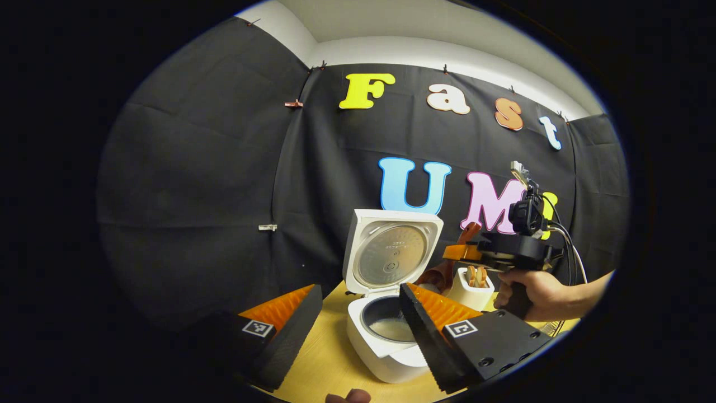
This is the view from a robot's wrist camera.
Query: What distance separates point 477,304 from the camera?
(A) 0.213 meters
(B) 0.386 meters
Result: B
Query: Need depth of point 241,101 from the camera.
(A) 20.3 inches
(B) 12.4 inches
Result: A
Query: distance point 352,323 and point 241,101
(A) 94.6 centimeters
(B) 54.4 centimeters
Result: A
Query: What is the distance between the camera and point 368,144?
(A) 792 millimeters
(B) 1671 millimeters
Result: A
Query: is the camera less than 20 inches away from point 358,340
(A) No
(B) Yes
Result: B
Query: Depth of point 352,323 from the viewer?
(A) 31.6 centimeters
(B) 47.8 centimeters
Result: A
